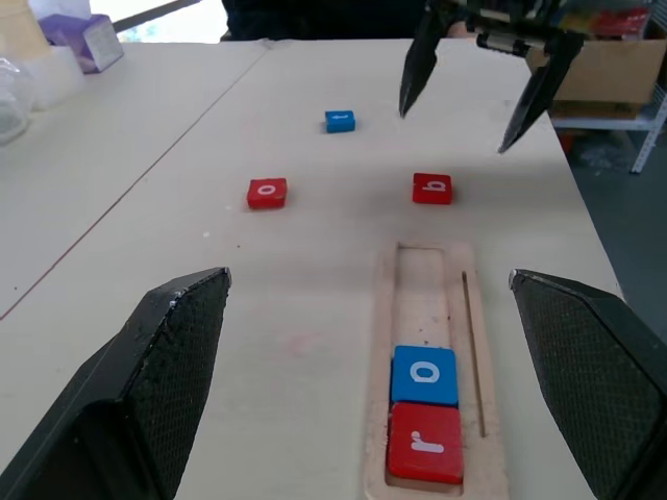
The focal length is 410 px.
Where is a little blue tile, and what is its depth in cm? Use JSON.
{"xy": [339, 122], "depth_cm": 40.5}
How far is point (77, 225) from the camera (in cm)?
31.0
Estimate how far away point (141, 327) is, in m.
0.07
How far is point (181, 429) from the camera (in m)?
0.07
